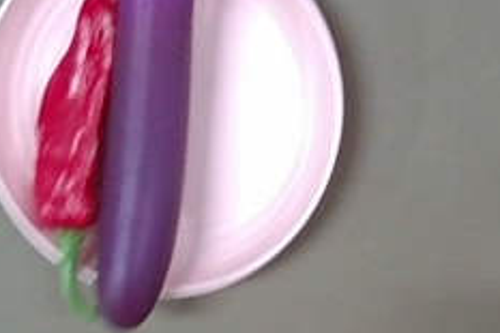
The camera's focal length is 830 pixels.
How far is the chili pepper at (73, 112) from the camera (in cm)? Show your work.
Real size ≈ 14.2 cm
Edges: (61, 273), (82, 3)
Size in pixels = √((82 - 61)² + (273 - 3)²) = 271 px
Depth = focal length × real size / size in pixels = 830 × 14.2 / 271 = 43.5 cm
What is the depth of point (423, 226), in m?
0.447
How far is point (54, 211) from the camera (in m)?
0.429
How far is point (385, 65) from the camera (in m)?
0.440
